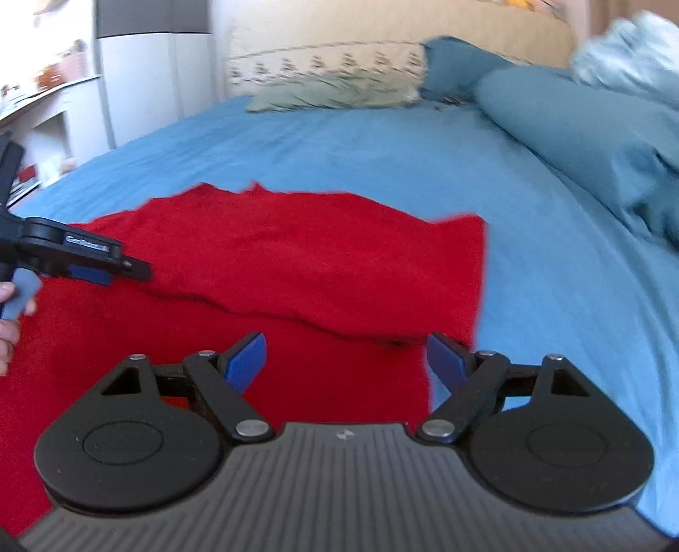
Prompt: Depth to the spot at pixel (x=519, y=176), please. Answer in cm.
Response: That's 40.4 cm.

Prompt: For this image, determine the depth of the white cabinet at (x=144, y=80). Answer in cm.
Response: About 99.1 cm.

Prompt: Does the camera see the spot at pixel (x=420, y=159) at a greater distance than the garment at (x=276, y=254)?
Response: yes

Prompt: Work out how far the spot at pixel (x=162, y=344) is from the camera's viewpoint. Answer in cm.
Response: About 16.8 cm from the camera.

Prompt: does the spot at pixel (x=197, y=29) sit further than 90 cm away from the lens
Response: yes

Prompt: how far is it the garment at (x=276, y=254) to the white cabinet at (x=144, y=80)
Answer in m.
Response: Straight line: 1.375 m.

